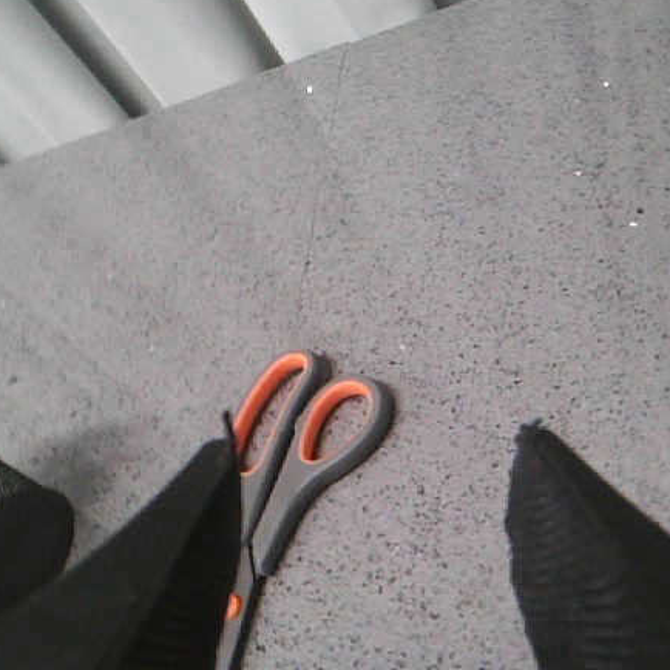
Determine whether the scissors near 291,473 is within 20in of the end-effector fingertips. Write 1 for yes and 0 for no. 1
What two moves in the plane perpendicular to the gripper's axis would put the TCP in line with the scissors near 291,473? 1.4in to the left, then 4.6in down
